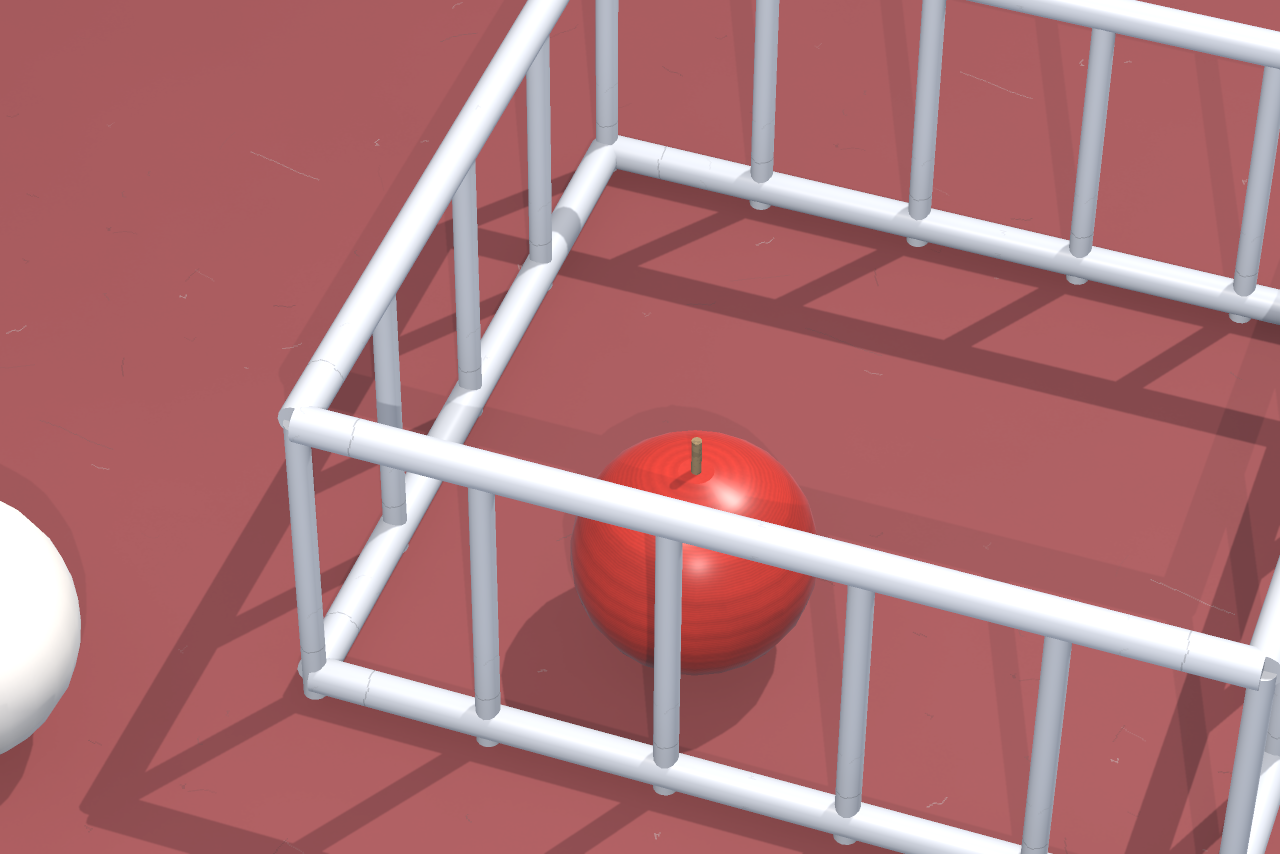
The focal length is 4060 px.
sensor-to-surface at 1065,271 distance (cm) = 109.8
the surface at 94,39 distance from lens (cm) = 117.5
camera depth of the surface at 1178,293 (cm) = 109.0
